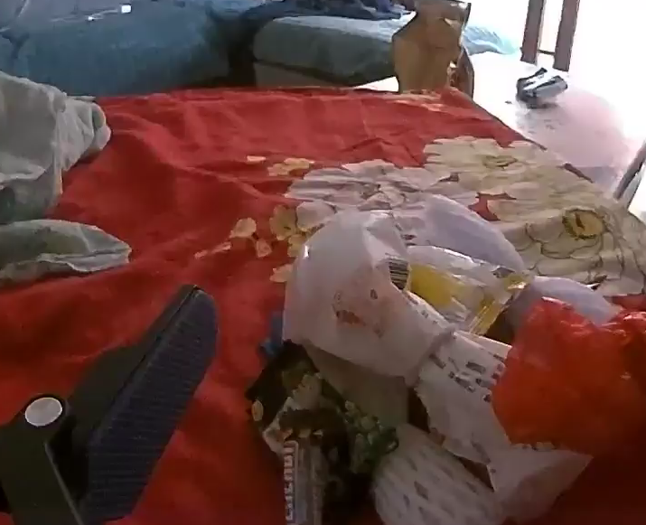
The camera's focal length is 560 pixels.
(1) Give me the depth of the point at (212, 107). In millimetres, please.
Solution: Its depth is about 670 millimetres.
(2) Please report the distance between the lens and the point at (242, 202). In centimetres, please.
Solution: Approximately 42 centimetres.
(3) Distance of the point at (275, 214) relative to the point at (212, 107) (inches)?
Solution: Roughly 12 inches in a straight line.
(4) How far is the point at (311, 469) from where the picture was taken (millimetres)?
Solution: The point at (311, 469) sits about 217 millimetres away.
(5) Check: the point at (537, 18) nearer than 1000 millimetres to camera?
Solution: no
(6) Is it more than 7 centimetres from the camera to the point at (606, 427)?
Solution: yes
